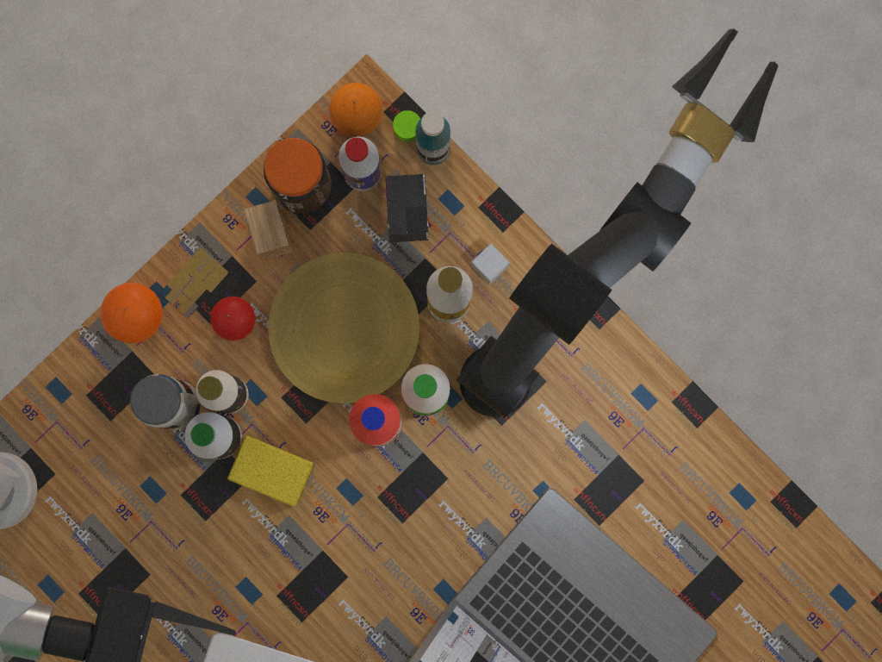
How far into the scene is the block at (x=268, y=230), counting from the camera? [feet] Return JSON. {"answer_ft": 6.0}
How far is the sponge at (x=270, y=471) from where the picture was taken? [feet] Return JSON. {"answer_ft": 6.0}
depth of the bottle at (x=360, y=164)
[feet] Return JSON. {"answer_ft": 5.8}
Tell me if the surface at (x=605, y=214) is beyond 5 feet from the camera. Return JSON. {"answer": true}
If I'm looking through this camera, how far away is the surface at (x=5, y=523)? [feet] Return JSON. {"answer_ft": 5.9}
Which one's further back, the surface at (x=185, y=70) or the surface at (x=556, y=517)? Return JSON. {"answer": "surface at (x=185, y=70)"}
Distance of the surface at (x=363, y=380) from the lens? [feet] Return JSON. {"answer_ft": 6.1}
